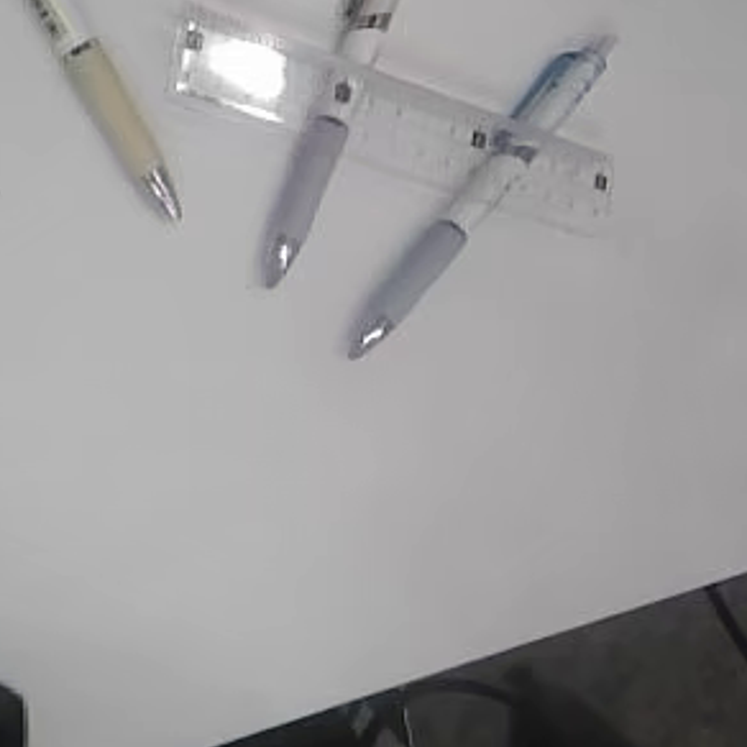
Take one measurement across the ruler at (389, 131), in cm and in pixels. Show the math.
Actual span ≈ 2.9 cm
Opposite edges: (376, 168), (406, 84)
Span in pixels = √((406 − 376)² + (168 − 84)²) = 89 px
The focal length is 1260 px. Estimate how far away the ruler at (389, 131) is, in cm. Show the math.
Depth = focal length × actual span / span in pixels = 1260 × 2.9 / 89 = 41.1 cm
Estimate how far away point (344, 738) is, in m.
0.450
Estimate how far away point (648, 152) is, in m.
0.448
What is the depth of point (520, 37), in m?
0.426
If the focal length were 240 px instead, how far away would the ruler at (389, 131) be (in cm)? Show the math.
Depth = focal length × actual span / span in pixels = 240 × 2.9 / 89 = 7.8 cm
